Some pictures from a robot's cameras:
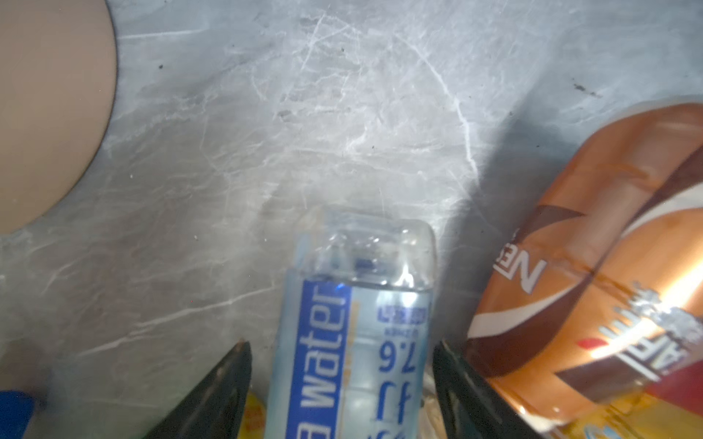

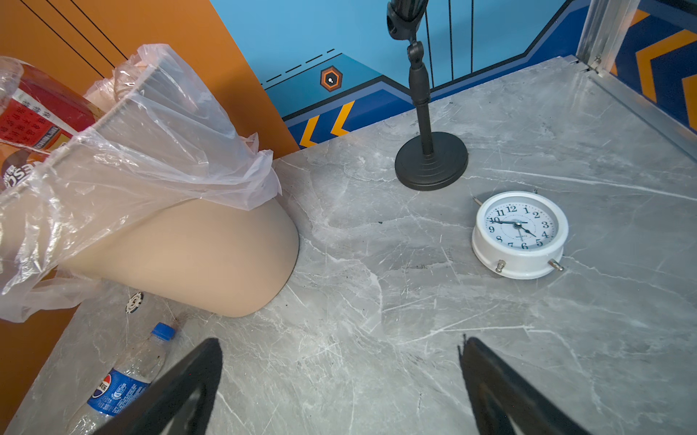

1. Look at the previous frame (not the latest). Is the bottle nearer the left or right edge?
right
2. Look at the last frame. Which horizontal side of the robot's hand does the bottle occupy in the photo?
left
